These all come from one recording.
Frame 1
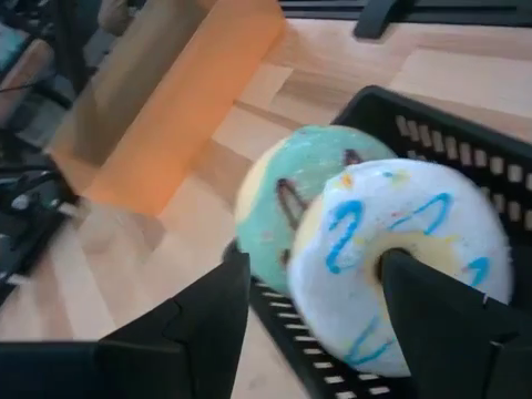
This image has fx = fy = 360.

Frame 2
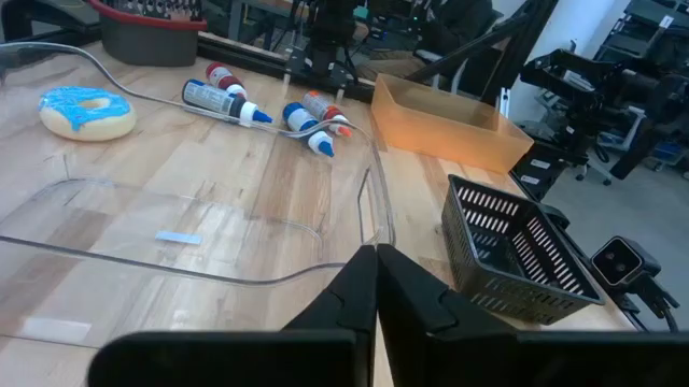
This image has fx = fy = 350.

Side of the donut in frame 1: right.
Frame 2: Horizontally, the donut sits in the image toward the left.
